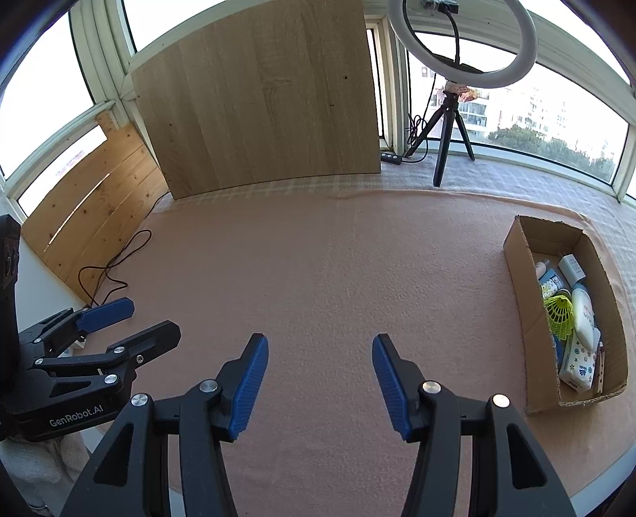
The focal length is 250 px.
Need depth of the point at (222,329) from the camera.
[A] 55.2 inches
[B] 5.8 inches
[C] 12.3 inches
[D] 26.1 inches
[C] 12.3 inches
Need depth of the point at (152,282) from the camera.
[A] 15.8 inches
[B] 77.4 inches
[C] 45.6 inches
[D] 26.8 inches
[A] 15.8 inches
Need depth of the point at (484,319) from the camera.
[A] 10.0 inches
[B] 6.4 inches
[A] 10.0 inches
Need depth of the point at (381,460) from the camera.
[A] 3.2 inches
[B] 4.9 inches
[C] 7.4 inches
[C] 7.4 inches
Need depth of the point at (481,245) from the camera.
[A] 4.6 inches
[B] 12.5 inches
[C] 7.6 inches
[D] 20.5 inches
[B] 12.5 inches
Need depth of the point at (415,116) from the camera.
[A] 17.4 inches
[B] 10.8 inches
[A] 17.4 inches
